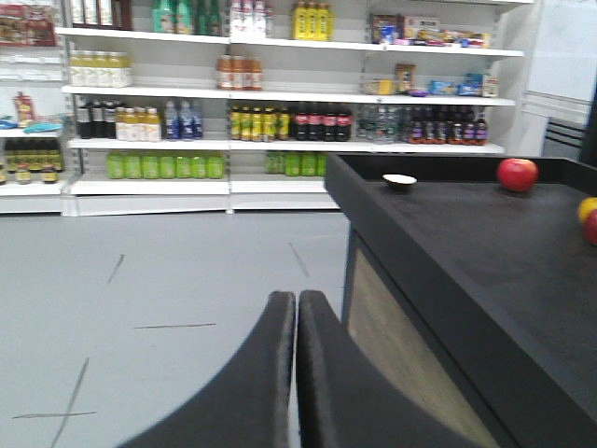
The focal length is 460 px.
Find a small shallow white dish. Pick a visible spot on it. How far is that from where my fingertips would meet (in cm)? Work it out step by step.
Where the fingertips would meet: pixel (296, 324), depth ≈ 12.0 cm
Small shallow white dish: pixel (401, 182), depth ≈ 91.0 cm
Ahead = object depth - fingertip depth = 91.0 - 12.0 = 79.0 cm
Right of the fingertips ≈ 20.8 cm
Down from the fingertips ≈ -8.4 cm
Straight-line distance = sqrt(ahead^2 + right^2 + down^2) = sqrt(79.0^2 + 20.8^2 + (-8.4)^2) = 82.1 cm
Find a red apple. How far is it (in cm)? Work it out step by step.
Pixel: (517, 173)
Edges: (517, 159), (517, 191)
Apparent size = 191 - 159 = 32 px
Actual size ≈ 8.7 cm
Depth = focal length * actual size / apparent size = 460 * 8.7 / 32 = 125.1 cm
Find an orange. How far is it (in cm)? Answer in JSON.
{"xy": [588, 204], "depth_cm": 98.8}
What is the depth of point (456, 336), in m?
0.611
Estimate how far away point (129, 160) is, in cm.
277.4
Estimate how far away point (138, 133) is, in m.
2.633
